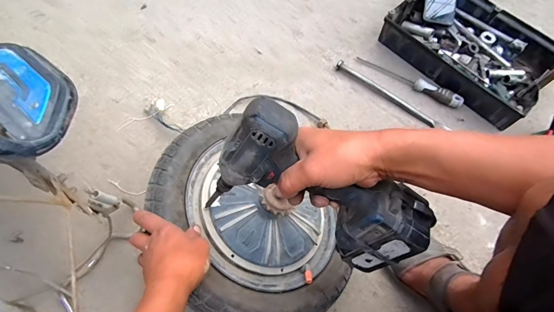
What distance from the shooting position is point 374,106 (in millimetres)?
766

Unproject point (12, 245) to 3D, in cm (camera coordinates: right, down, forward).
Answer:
(-51.5, 17.4, 63.5)

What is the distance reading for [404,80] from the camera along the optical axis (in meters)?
0.79

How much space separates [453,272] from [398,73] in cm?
46.8

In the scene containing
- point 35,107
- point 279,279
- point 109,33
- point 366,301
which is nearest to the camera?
point 35,107

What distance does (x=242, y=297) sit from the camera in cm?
44.7

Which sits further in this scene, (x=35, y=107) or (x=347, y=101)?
(x=347, y=101)

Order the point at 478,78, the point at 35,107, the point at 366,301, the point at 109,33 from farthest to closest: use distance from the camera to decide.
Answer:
1. the point at 109,33
2. the point at 478,78
3. the point at 366,301
4. the point at 35,107

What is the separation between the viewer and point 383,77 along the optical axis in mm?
797

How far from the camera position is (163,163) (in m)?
0.49

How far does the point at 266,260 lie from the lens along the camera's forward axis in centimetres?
48.6

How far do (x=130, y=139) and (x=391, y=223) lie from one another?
0.59 meters

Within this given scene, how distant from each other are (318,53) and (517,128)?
0.49 metres

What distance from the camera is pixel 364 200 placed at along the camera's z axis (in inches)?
14.48

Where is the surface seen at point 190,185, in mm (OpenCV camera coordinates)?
(-133, 46, 502)

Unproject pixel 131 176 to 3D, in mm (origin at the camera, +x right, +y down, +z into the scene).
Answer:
(-309, 44, 694)

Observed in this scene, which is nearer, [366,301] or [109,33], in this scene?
[366,301]

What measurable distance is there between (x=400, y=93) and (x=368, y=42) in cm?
16.8

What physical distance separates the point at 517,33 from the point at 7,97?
971mm

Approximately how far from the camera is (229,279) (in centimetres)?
45.6

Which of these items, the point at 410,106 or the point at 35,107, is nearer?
the point at 35,107

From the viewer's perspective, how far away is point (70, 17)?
2.705 feet

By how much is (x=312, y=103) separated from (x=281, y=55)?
152 mm
